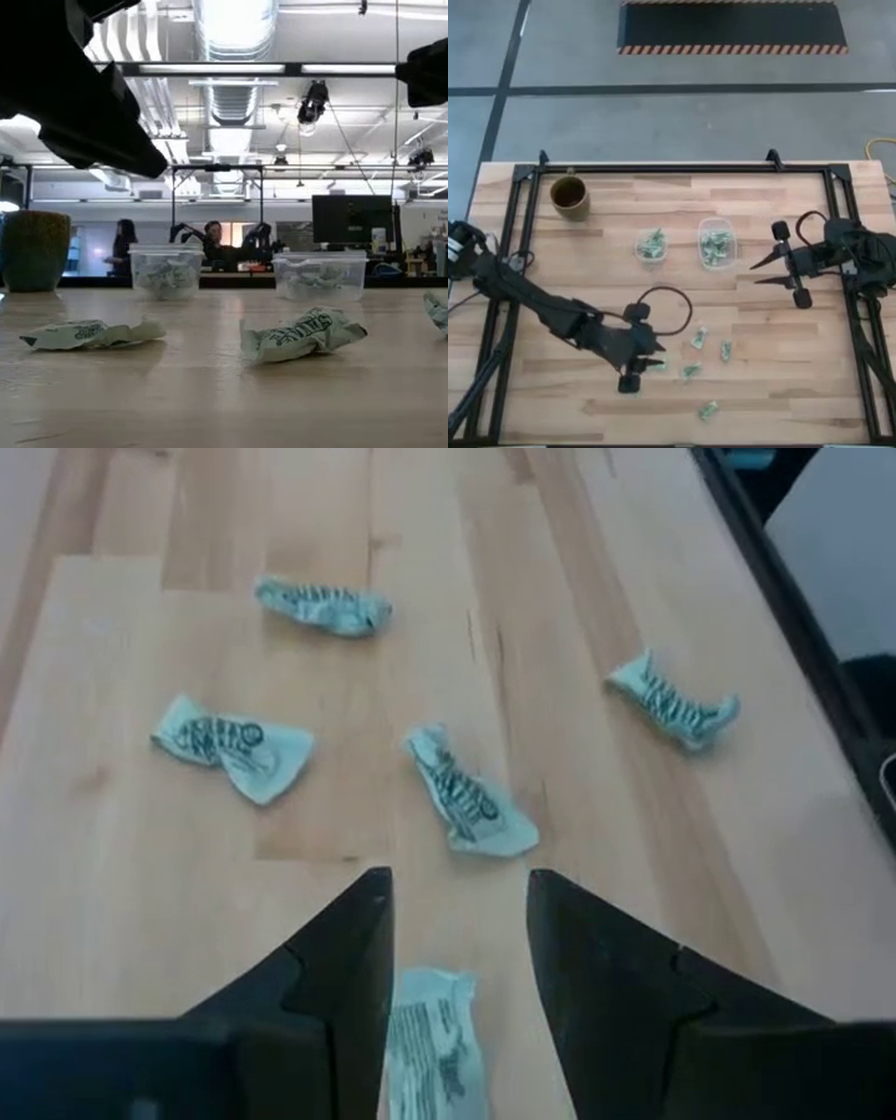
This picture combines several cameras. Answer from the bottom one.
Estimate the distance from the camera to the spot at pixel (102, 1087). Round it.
3 centimeters
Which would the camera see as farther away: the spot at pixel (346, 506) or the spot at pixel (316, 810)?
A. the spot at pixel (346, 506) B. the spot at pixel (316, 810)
A.
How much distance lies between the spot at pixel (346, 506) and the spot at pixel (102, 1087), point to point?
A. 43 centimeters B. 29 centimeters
B.
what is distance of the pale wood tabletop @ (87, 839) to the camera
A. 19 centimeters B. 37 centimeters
A.
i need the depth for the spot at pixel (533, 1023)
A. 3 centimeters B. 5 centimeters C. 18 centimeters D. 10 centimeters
C.
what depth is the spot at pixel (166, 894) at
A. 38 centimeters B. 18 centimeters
B.
